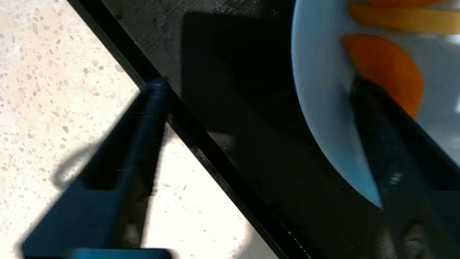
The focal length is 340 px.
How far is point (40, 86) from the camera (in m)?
0.20
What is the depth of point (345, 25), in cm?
12.6
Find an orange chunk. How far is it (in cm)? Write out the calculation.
Location: (386, 67)
Opposite edges: (349, 35), (422, 94)
Apparent span = √((422 − 349)² + (94 − 35)²) = 94 px
Actual span ≈ 3.8 cm
Depth = focal length × actual span ÷ apparent span = 340 × 3.8 ÷ 94 = 13.7 cm
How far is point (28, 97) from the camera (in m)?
0.20
